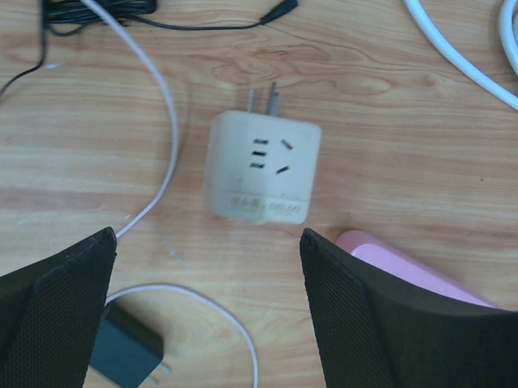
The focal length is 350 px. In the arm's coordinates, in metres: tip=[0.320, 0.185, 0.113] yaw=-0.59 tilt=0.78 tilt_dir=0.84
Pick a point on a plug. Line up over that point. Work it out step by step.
Plug: pixel (127, 355)
Where the gripper would land: (193, 206)
Offset right in the image ≈ -0.044 m
Offset up in the image ≈ -0.093 m
Image right, in the arm's axes = (cos(yaw), sin(yaw)) = (cos(-0.59), sin(-0.59)) = (0.831, -0.556)
Image up, in the arm's axes = (-sin(yaw), cos(yaw)) = (0.556, 0.831)
Move = offset right * image right + offset up * image up = -0.044 * (0.831, -0.556) + (-0.093) * (0.556, 0.831) = (-0.088, -0.053) m
New position = tip + move = (0.320, 0.185) + (-0.088, -0.053) = (0.232, 0.132) m
Length of the move = sqrt((-0.088)^2 + (-0.053)^2) = 0.103 m
Lined up to begin with (within 0.02 m)? 0.103 >= 0.02, so no
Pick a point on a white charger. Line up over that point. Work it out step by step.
White charger: pixel (263, 147)
Where the gripper would land: (193, 206)
Offset right in the image ≈ 0.034 m
Offset up in the image ≈ 0.039 m
Image right, in the arm's axes = (cos(yaw), sin(yaw)) = (cos(-0.59), sin(-0.59)) = (0.831, -0.556)
Image up, in the arm's axes = (-sin(yaw), cos(yaw)) = (0.556, 0.831)
Move = offset right * image right + offset up * image up = 0.034 * (0.831, -0.556) + 0.039 * (0.556, 0.831) = (0.050, 0.014) m
New position = tip + move = (0.320, 0.185) + (0.050, 0.014) = (0.370, 0.199) m
Length of the move = sqrt(0.050^2 + 0.014^2) = 0.052 m
Lined up to begin with (within 0.02 m)? 0.052 >= 0.02, so no
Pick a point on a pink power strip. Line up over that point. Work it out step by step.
Pink power strip: pixel (356, 242)
Where the gripper would land: (193, 206)
Offset right in the image ≈ 0.112 m
Offset up in the image ≈ -0.024 m
Image right, in the arm's axes = (cos(yaw), sin(yaw)) = (cos(-0.59), sin(-0.59)) = (0.831, -0.556)
Image up, in the arm's axes = (-sin(yaw), cos(yaw)) = (0.556, 0.831)
Move = offset right * image right + offset up * image up = 0.112 * (0.831, -0.556) + (-0.024) * (0.556, 0.831) = (0.080, -0.082) m
New position = tip + move = (0.320, 0.185) + (0.080, -0.082) = (0.400, 0.103) m
Length of the move = sqrt(0.080^2 + (-0.082)^2) = 0.115 m
Lined up to begin with (within 0.02 m)? 0.115 >= 0.02, so no
